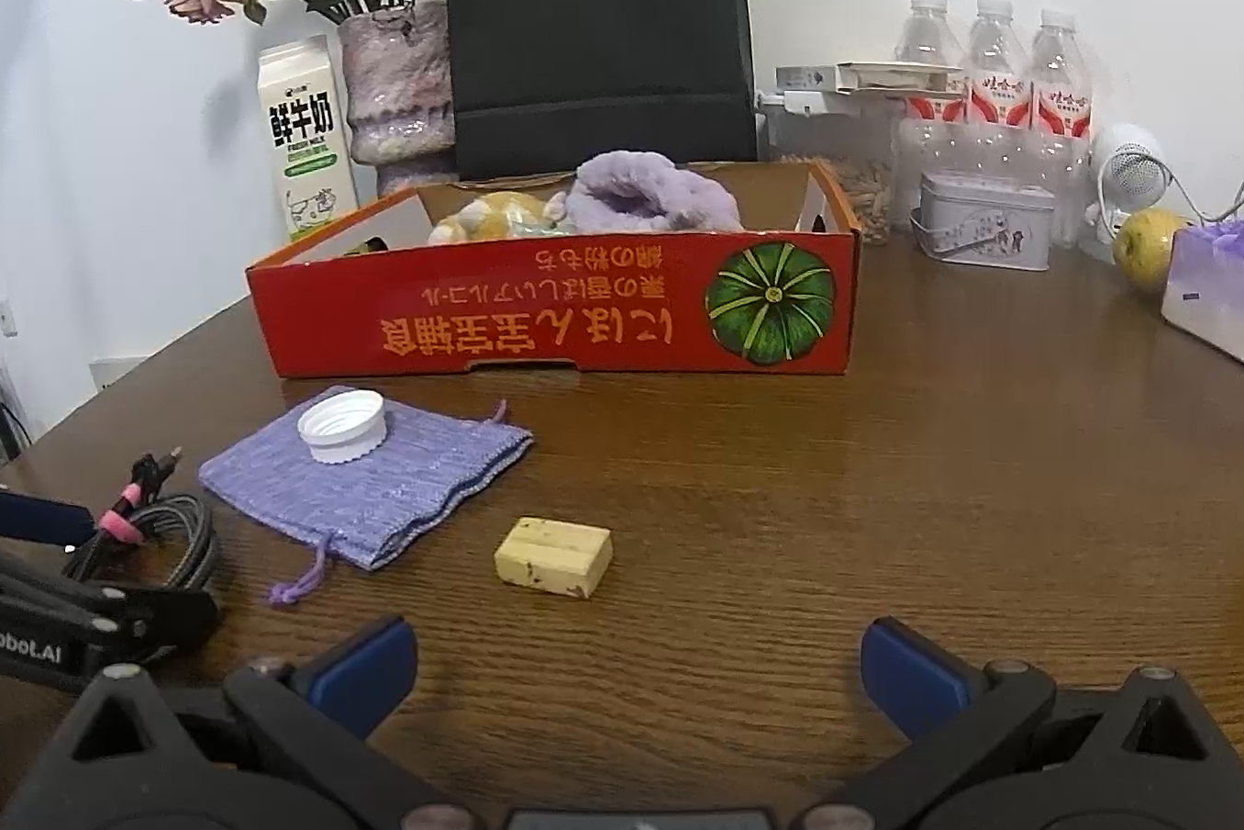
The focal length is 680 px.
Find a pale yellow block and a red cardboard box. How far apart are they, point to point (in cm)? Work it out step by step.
Pale yellow block: pixel (549, 555), depth ≈ 20.4 cm
Red cardboard box: pixel (759, 298), depth ≈ 30.2 cm
Offset across the image ≈ 13.1 cm
Depth offset = 30.2 − 20.4 = 9.8 cm
Distance = √(offset across the image² + depth offset²) = √(13.1² + 9.8²) = 16.4 cm
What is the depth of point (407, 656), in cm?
12.1
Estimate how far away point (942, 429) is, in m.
0.27
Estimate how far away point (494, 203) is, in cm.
38.9
